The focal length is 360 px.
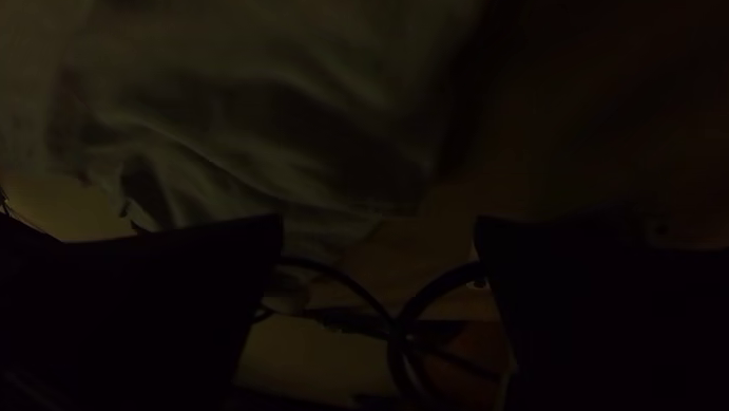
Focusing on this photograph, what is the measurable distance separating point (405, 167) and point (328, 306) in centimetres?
14.8

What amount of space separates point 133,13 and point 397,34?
10.5 centimetres

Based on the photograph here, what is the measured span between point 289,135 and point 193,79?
4.6cm

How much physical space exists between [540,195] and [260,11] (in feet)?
0.43

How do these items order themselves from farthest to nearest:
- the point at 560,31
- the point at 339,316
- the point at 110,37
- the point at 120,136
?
the point at 339,316 → the point at 120,136 → the point at 110,37 → the point at 560,31

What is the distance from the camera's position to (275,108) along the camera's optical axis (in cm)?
12.9

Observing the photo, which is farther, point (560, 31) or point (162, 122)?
point (162, 122)

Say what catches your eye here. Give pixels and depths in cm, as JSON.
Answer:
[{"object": "shirt", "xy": [224, 82], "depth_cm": 12.6}]

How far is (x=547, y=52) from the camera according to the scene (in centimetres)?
9.7

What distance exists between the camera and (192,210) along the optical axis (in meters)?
0.18

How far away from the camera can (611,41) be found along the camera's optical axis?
0.09 m

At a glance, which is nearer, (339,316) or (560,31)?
(560,31)

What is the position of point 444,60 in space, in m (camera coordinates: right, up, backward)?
(0.025, 0.045, -0.105)

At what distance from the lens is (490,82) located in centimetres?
10.9

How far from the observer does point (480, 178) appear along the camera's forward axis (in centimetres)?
14.1

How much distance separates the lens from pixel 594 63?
0.10 m

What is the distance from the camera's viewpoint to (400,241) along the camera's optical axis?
0.18m

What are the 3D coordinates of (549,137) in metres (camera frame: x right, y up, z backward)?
(0.069, 0.023, -0.121)
